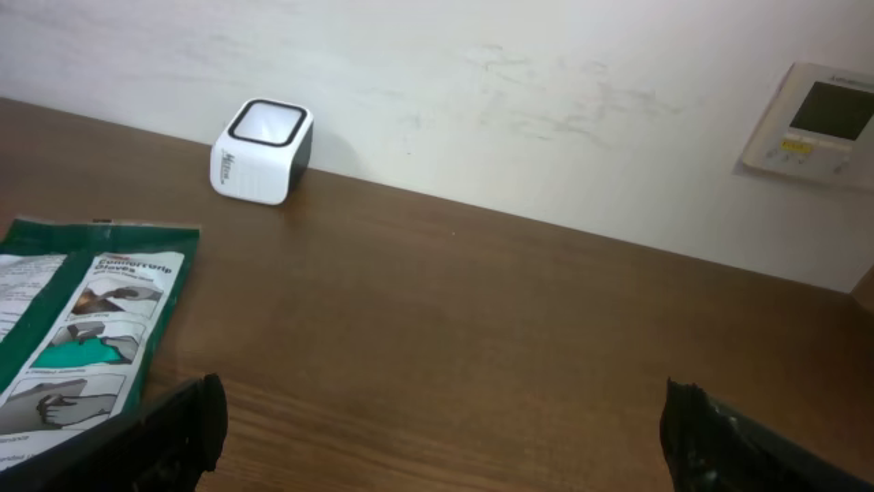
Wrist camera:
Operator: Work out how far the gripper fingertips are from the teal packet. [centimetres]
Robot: 35.3
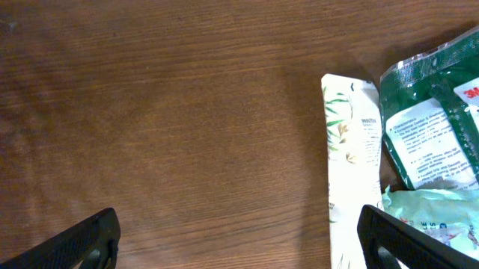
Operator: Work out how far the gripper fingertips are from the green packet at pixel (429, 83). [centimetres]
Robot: 23.2
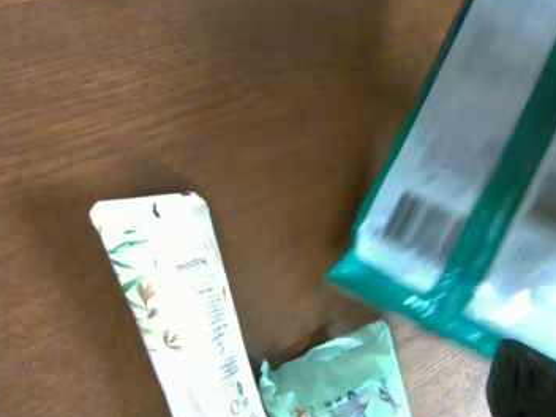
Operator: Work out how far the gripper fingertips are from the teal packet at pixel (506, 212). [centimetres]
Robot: 22.9
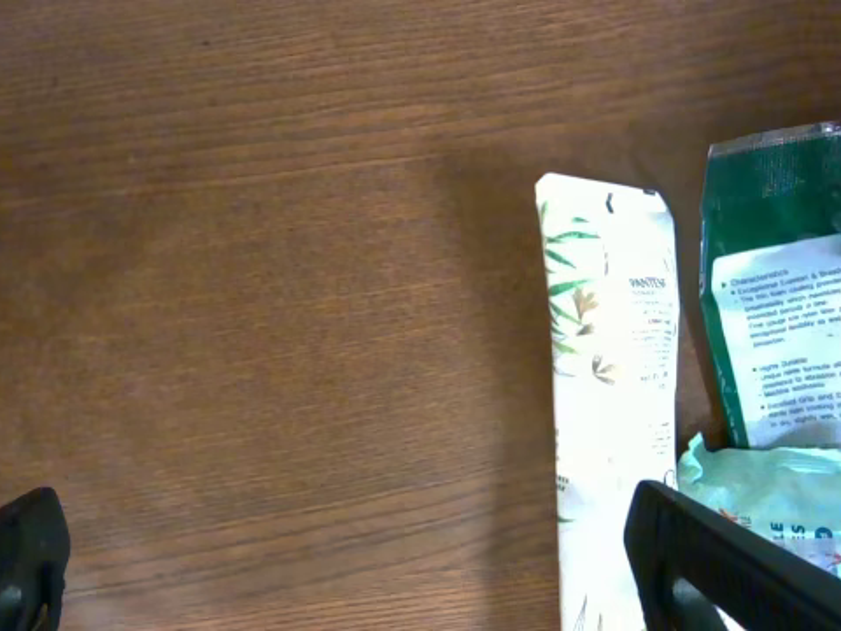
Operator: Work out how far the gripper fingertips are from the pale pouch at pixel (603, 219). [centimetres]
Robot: 15.7
